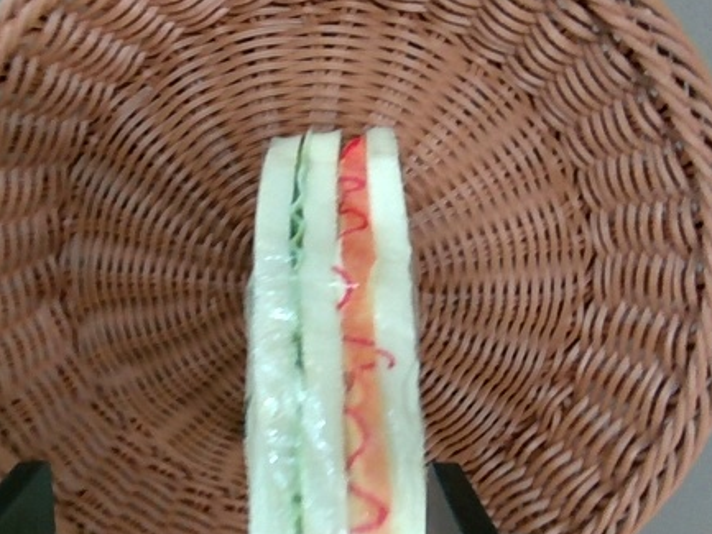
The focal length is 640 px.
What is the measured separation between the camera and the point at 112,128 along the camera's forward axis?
0.250 metres

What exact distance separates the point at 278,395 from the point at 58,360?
134mm

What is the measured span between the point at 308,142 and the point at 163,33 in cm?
7.2

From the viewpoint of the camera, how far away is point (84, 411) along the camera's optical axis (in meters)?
0.271

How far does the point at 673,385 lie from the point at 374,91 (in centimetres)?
15.3

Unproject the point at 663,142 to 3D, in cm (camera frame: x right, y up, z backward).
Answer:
(10.1, 4.1, -22.0)

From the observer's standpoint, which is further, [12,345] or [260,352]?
[12,345]

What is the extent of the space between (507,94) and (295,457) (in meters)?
0.159

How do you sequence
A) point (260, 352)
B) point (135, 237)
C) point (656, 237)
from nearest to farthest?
point (260, 352), point (656, 237), point (135, 237)

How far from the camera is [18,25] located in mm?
198

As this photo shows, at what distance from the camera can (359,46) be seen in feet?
0.798

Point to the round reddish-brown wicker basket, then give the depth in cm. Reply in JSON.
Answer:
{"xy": [60, 161], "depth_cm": 24.7}

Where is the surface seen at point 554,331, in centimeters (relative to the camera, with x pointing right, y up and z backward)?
(8.2, -2.7, -27.5)

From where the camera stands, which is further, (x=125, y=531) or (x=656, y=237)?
(x=125, y=531)

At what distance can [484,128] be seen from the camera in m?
0.253

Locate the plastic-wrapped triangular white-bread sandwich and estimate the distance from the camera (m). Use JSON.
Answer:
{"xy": [336, 388], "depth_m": 0.185}

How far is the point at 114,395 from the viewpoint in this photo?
0.280 metres

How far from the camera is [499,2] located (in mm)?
221

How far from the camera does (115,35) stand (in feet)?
0.740
